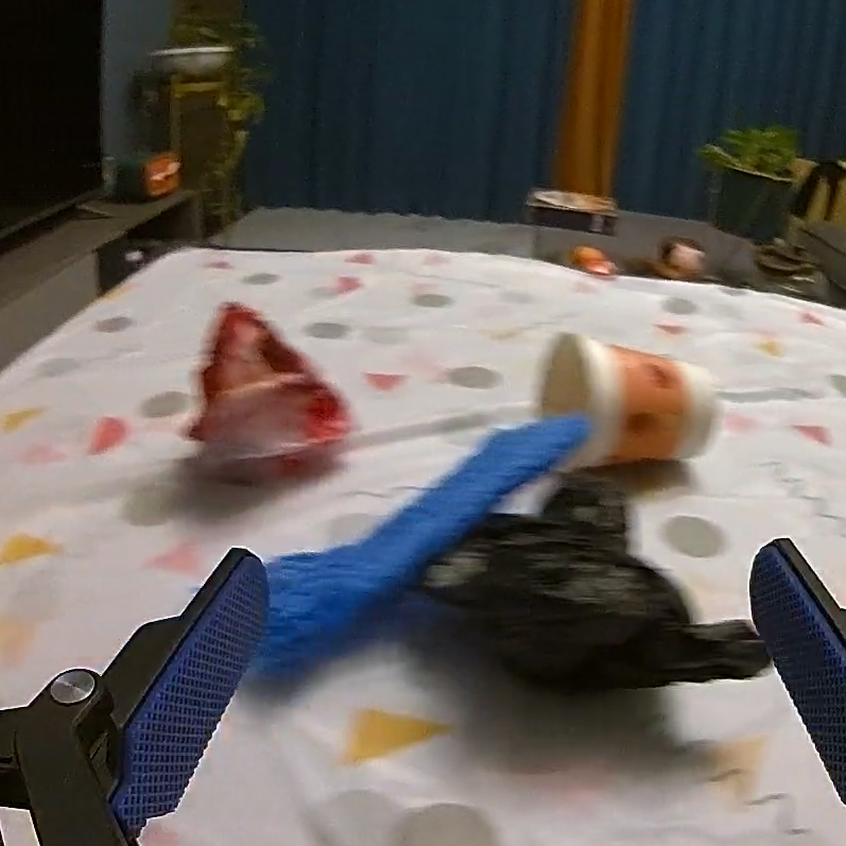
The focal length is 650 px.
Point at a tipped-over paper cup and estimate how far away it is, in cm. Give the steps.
Location: (651, 407)
Endpoints: (613, 463), (640, 352)
Span in pixels = √((640 − 613)² + (463 − 352)²) = 114 px
Physical span ≈ 5.6 cm
Distance = focal length × physical span ÷ span in pixels = 650 × 5.6 ÷ 114 = 31.9 cm
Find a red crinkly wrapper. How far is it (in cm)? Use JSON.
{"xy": [273, 416], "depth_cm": 27.8}
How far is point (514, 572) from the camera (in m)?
0.201
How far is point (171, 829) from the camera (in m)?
0.139
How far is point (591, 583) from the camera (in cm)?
18.8
